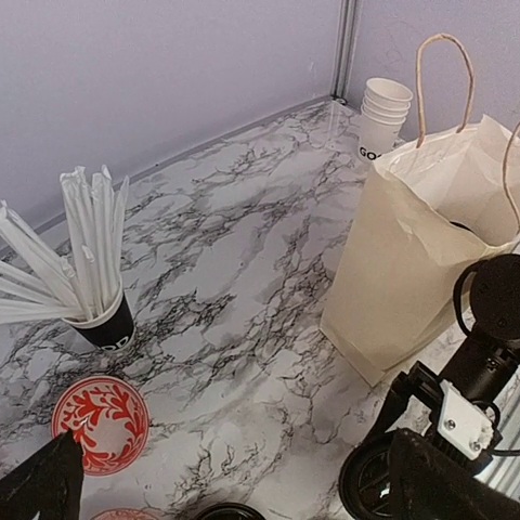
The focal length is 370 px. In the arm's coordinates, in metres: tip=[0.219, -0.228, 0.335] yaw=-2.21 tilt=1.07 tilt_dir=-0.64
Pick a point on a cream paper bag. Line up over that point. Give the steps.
Cream paper bag: at (446, 181)
Going straight down, the gripper lands at: (240, 492)
Error right in the picture ≈ 0.267 m
Error up in the picture ≈ 0.307 m
Picture right, in the arm's axes = (cos(yaw), sin(yaw)) = (cos(-2.21), sin(-2.21)) = (-0.597, -0.803)
Picture up, in the arm's axes = (-sin(yaw), cos(yaw)) = (0.803, -0.597)
Move = error right × picture right + error up × picture up = 0.267 × (-0.597, -0.803) + 0.307 × (0.803, -0.597) = (0.087, -0.398) m
New position = tip + move = (0.219, -0.228) + (0.087, -0.398) = (0.306, -0.626) m
Length of the move = √(0.087² + (-0.398)²) = 0.407 m
Lined up before the move (within 0.02 m)? 0.407 ≥ 0.02, so no
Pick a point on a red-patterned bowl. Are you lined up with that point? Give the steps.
Red-patterned bowl: at (102, 408)
Going straight down, the gripper lands at: (240, 492)
Error right in the picture ≈ -0.164 m
Error up in the picture ≈ 0.093 m
Picture right, in the arm's axes = (cos(yaw), sin(yaw)) = (cos(-2.21), sin(-2.21)) = (-0.597, -0.803)
Picture up, in the arm's axes = (-sin(yaw), cos(yaw)) = (0.803, -0.597)
Move = error right × picture right + error up × picture up = -0.164 × (-0.597, -0.803) + 0.093 × (0.803, -0.597) = (0.173, 0.076) m
New position = tip + move = (0.219, -0.228) + (0.173, 0.076) = (0.392, -0.152) m
Length of the move = √(0.173² + 0.076²) = 0.189 m
Lined up (within 0.02 m)? 0.189 ≥ 0.02, so no
